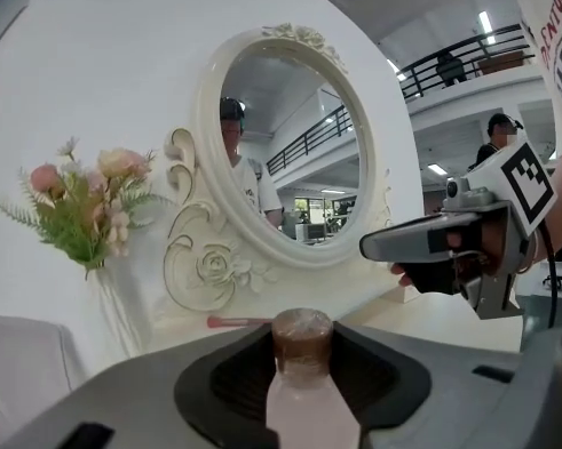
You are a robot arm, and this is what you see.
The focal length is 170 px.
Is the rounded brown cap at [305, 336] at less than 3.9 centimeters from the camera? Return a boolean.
False

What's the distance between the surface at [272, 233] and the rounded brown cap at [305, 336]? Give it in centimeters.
~25.1 centimeters.

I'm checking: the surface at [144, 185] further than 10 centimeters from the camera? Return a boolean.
True

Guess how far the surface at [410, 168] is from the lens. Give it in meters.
~0.709 meters.

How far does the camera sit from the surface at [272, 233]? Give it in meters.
~0.323 meters.

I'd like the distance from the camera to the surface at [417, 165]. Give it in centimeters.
~79.4 centimeters.

